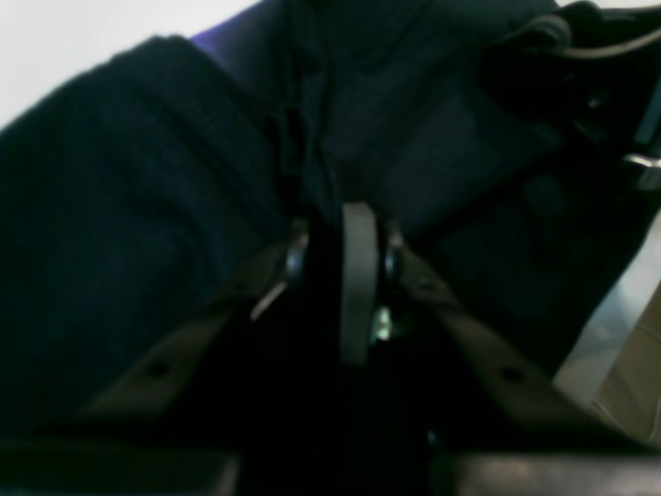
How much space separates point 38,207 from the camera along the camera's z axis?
0.124 meters

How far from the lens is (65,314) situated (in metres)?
0.120

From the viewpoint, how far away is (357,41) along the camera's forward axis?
166 millimetres

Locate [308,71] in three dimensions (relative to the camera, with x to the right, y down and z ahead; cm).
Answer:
(-0.9, -7.2, 15.3)

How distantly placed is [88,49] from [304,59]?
0.278 ft

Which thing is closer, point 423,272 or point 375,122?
point 423,272

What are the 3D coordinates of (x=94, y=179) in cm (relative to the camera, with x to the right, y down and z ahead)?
(-8.1, -2.4, 12.9)

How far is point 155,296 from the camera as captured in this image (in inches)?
5.02

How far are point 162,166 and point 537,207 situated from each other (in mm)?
164

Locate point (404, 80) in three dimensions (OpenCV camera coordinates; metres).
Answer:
(0.033, -0.075, 0.167)

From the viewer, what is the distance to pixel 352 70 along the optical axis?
0.532ft

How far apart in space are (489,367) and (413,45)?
0.516 feet

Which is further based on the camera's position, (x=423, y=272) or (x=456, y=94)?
(x=456, y=94)

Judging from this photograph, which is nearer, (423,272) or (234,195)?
(423,272)

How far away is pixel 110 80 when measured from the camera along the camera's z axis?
0.437 feet

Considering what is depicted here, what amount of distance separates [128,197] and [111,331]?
46 millimetres

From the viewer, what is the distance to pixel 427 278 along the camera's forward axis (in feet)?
0.296

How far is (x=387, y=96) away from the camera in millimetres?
163

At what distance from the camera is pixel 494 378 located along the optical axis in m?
0.060

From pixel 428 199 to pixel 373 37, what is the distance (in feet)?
0.256

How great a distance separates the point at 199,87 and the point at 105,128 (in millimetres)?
36
